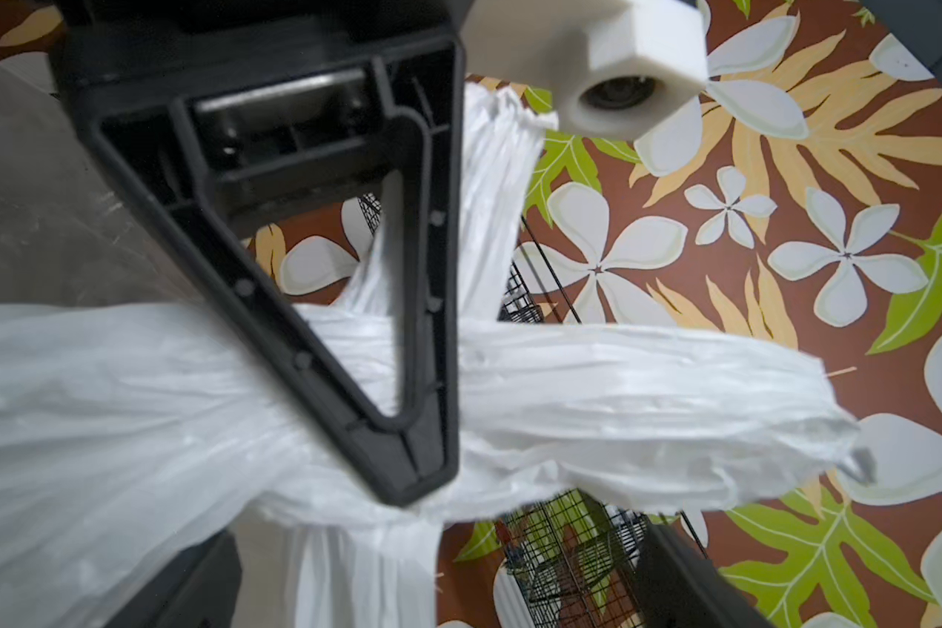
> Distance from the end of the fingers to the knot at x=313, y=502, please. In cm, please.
2.6
